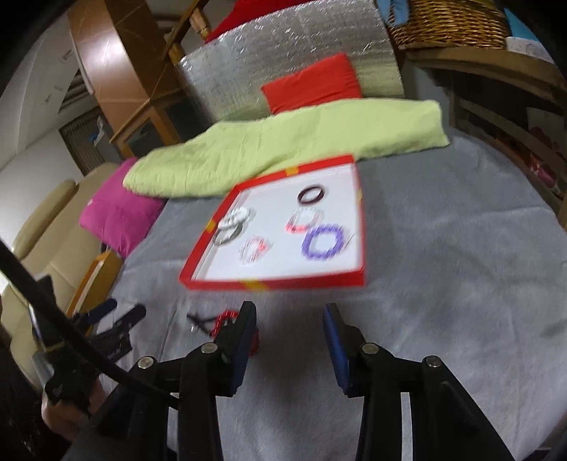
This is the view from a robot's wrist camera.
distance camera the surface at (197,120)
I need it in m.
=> I'd say 0.967 m.
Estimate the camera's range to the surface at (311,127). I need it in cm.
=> About 45.3 cm.
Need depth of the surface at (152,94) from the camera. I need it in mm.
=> Depth: 700 mm.
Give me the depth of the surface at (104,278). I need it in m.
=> Looks like 0.474 m.
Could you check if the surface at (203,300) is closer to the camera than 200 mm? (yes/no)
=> no
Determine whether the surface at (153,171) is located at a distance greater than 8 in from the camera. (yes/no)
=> yes
